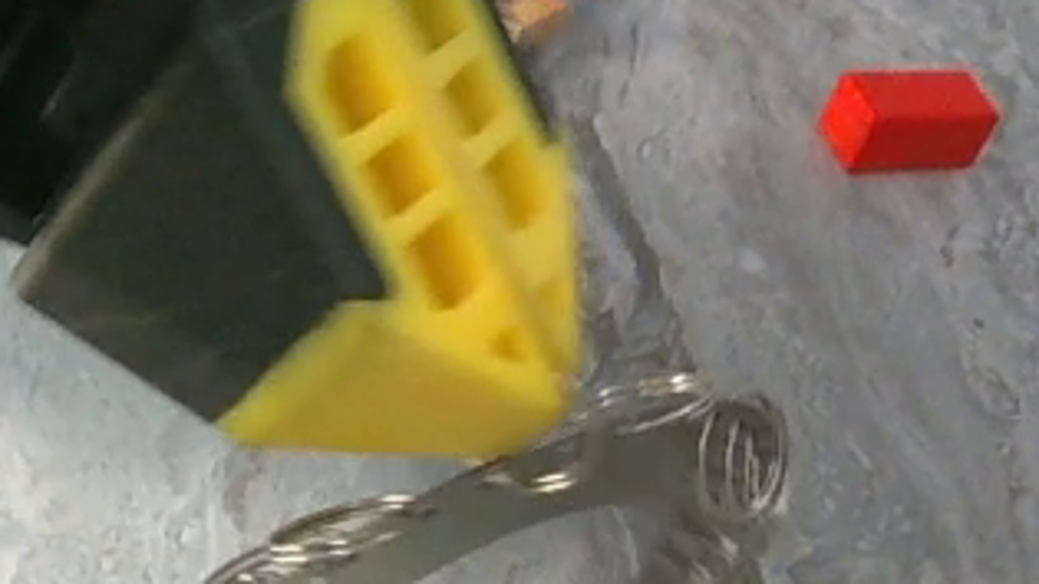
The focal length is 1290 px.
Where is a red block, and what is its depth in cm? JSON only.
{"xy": [885, 120], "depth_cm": 49.1}
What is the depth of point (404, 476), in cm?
36.8
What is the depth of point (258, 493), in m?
0.35
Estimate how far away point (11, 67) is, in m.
0.15
